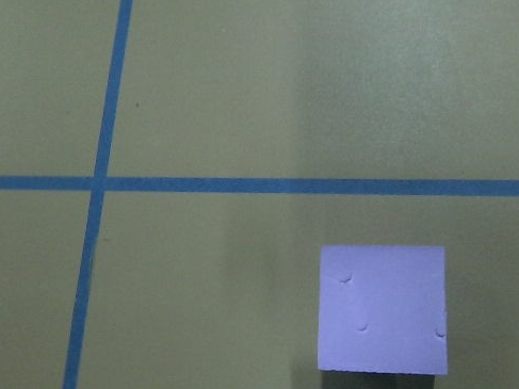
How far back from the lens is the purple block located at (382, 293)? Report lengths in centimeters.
It's about 23.9 cm away.
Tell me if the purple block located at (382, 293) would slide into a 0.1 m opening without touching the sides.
Yes.
